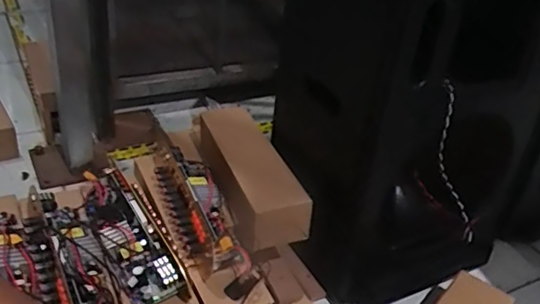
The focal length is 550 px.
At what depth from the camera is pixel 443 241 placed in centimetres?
92.1

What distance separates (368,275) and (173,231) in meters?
0.316

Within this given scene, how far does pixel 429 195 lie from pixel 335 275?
19.2 cm

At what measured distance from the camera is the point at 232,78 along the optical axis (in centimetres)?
140.5

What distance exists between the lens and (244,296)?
0.727 m

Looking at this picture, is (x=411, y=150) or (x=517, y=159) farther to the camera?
(x=517, y=159)

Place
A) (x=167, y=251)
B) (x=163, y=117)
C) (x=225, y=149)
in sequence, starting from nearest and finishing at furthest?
(x=167, y=251)
(x=225, y=149)
(x=163, y=117)

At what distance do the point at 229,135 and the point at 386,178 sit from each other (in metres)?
0.257

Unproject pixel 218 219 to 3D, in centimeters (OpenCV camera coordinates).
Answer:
(-7.8, 10.1, 82.8)

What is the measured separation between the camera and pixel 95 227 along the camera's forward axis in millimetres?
778

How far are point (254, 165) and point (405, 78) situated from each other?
10.87 inches

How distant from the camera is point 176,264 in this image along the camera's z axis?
2.319ft

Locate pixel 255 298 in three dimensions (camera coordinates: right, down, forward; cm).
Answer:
(-1.9, 19.2, 73.0)

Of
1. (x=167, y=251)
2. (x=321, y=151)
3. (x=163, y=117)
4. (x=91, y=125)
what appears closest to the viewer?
(x=167, y=251)

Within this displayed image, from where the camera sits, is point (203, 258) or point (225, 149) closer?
point (203, 258)

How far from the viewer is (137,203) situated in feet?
2.608

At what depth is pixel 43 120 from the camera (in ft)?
3.982

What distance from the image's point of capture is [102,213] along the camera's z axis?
783mm

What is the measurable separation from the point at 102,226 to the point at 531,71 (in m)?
0.653

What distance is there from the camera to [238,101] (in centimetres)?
144.7

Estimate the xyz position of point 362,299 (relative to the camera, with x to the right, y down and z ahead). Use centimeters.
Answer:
(15.2, 24.4, 91.4)

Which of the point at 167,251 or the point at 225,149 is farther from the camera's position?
the point at 225,149

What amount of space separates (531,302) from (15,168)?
0.997 metres
